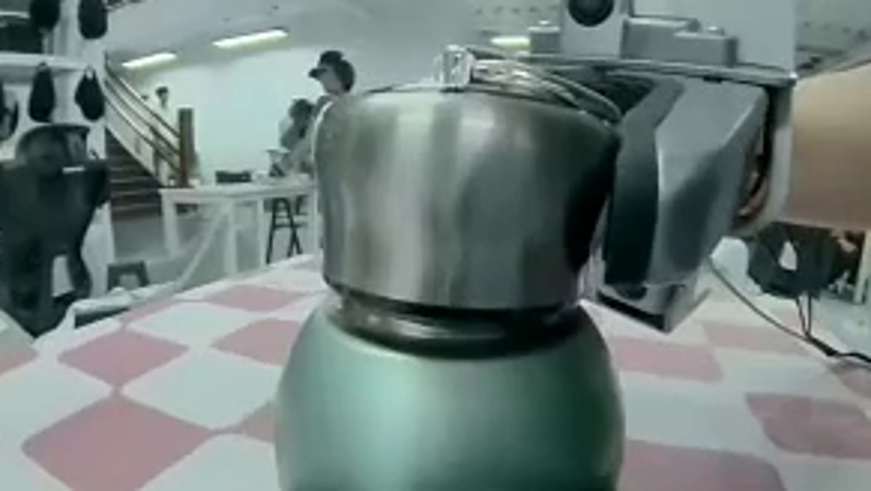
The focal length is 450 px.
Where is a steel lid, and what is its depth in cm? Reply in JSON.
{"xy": [468, 199], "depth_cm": 6.6}
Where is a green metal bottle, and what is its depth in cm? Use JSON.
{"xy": [447, 489], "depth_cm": 6.3}
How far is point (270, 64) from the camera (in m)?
4.71
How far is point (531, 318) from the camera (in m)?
0.07
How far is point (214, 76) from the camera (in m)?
4.80
